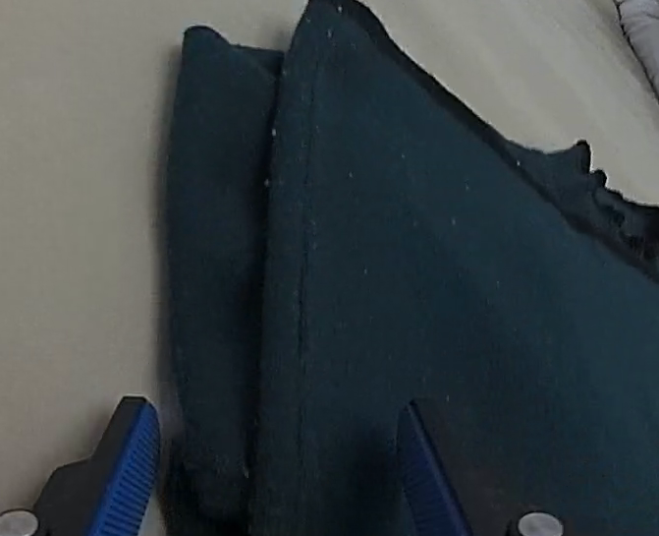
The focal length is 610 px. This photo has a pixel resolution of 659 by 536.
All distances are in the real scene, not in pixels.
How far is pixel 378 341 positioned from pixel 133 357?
61mm

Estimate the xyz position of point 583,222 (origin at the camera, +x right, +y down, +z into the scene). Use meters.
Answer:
(0.127, -0.022, 0.281)

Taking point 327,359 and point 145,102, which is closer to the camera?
point 327,359

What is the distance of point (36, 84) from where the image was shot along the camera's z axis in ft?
0.466

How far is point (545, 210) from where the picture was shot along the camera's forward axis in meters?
0.260

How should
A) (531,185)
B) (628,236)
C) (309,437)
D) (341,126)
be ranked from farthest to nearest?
(628,236) > (531,185) > (341,126) > (309,437)

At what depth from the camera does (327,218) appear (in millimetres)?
162

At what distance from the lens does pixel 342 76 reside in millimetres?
198

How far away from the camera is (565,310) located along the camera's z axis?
0.744ft

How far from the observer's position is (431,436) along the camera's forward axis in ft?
0.351

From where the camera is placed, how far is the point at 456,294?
0.184 meters

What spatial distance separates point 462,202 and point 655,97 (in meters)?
0.641

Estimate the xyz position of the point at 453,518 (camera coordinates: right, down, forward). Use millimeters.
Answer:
(19, 38, 84)

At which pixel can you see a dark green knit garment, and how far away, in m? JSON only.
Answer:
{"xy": [472, 360], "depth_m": 0.175}

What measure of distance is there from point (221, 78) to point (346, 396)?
0.100 meters

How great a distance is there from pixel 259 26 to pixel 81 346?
0.478ft

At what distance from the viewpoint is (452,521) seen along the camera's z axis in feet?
0.275

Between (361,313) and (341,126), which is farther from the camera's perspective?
(341,126)
